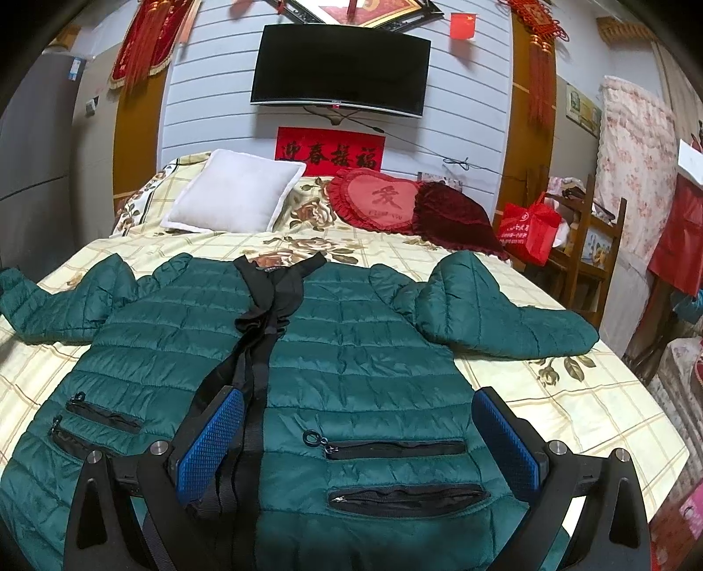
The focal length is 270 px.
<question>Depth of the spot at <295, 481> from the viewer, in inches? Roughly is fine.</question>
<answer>6 inches</answer>
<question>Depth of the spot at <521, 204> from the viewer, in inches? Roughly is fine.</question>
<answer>47 inches</answer>
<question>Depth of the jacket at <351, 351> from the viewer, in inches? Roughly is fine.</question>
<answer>11 inches</answer>
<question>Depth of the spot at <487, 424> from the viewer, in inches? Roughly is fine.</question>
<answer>3 inches</answer>
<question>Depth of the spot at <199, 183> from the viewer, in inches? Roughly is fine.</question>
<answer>30 inches</answer>
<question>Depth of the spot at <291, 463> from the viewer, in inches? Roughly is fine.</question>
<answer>6 inches</answer>
